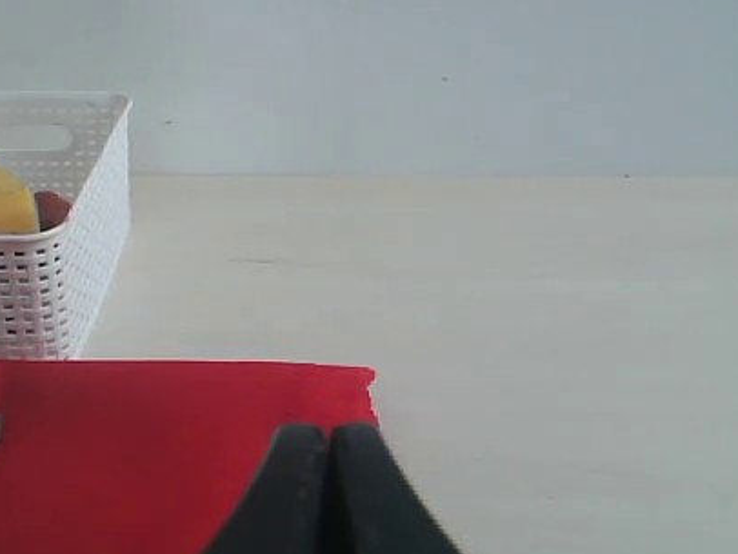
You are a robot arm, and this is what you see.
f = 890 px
- Which is farther out, the spot at (413, 11) or the spot at (113, 138)?
- The spot at (413, 11).
- Determine the distance from the spot at (415, 505) to the spot at (133, 69).
- 615 mm.
- Which is farther from the spot the photo was taken from, the spot at (415, 505) or the spot at (618, 514)?
- The spot at (618, 514).
- What is the depth value of the spot at (495, 75)?
- 666 mm.
- How much distance lies between the spot at (618, 514) and the spot at (113, 138), point to point?
- 350 mm.
